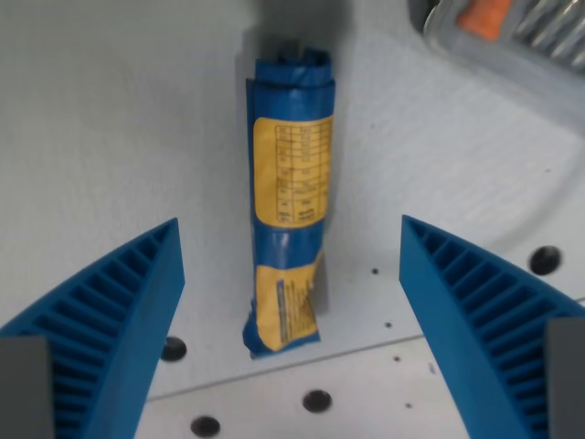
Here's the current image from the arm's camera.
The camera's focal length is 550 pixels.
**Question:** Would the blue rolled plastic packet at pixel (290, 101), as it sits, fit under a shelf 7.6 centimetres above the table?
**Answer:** Yes

